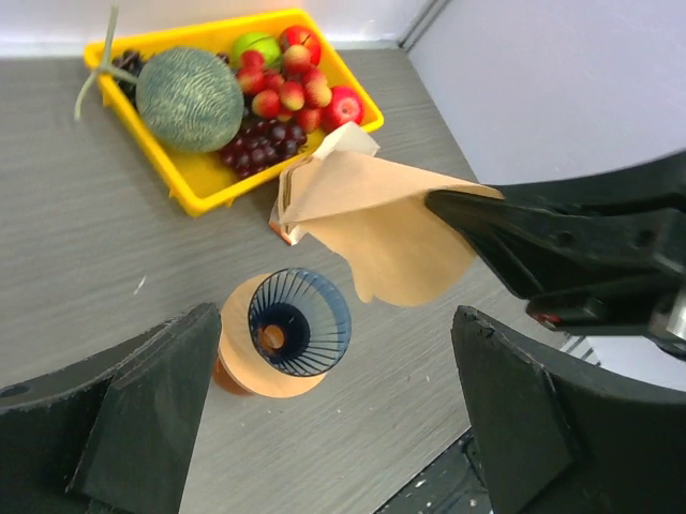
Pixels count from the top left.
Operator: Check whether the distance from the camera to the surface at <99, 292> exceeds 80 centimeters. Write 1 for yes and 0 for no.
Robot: 0
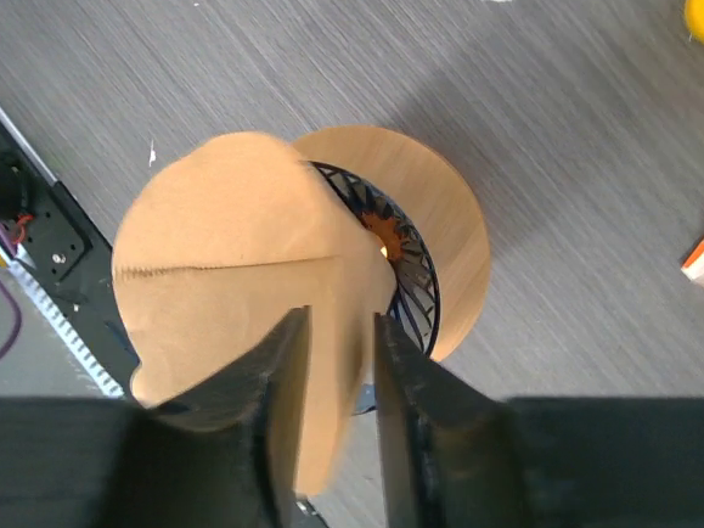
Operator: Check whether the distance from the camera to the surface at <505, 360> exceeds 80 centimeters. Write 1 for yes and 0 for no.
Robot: 0
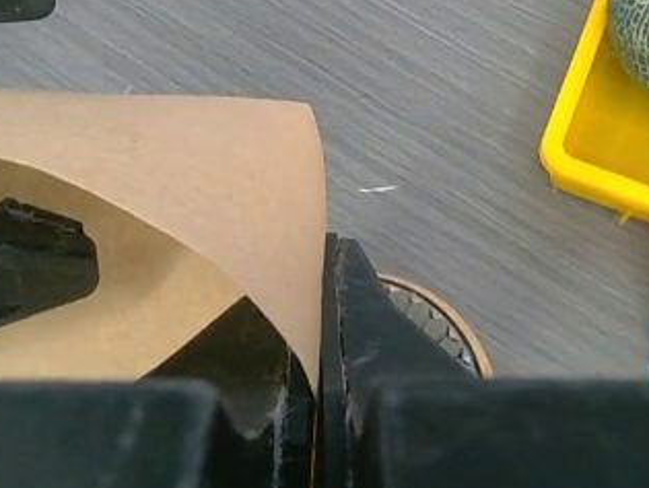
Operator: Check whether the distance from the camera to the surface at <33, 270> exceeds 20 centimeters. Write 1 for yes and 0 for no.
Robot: 0
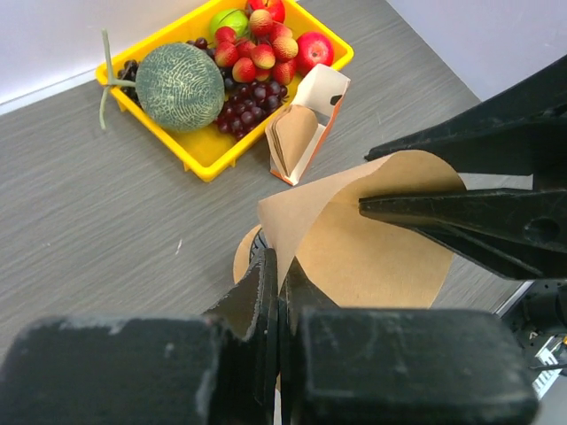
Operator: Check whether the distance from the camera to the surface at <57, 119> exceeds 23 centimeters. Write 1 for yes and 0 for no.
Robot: 1
